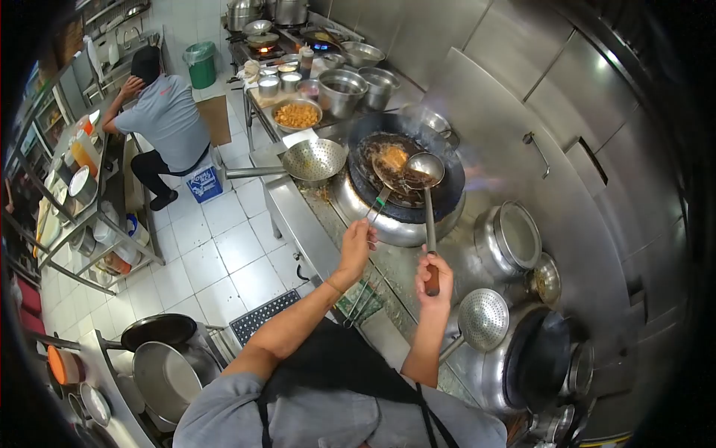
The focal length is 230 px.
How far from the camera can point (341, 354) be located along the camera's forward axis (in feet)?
3.546

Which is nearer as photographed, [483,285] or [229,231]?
[483,285]

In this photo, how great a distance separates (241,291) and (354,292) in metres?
0.959

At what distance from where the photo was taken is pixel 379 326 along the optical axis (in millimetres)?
600

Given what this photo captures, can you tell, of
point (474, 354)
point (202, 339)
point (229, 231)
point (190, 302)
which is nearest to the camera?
point (474, 354)

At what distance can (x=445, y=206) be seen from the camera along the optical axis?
75.9cm

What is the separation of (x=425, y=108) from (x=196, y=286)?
5.706 feet

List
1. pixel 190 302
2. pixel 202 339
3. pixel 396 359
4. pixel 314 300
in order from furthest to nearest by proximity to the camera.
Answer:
pixel 190 302 > pixel 202 339 > pixel 396 359 > pixel 314 300

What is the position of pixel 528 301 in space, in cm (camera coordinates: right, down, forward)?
(78.1, 38.2, 76.2)

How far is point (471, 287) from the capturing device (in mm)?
808

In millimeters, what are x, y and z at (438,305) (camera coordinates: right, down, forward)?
(164, 177, 407)

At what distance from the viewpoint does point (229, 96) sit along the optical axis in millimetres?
1909

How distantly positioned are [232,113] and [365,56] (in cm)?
134.4

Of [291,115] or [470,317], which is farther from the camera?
[291,115]

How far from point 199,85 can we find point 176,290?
76.51 inches

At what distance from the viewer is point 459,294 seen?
0.789 meters

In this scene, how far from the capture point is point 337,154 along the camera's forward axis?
2.756 ft

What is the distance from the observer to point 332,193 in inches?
33.95

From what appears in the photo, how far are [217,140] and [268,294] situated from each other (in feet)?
4.517

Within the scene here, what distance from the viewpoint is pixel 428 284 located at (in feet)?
1.358

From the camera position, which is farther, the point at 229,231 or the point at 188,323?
the point at 229,231

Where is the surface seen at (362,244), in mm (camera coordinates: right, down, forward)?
(14, 56, 450)

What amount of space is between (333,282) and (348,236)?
0.326 feet
